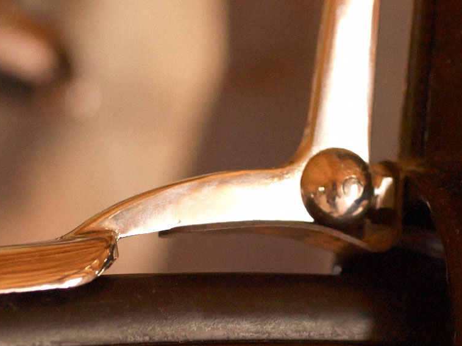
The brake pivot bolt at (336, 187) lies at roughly 27.5 cm from the camera.
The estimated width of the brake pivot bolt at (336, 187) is 1.8 cm.
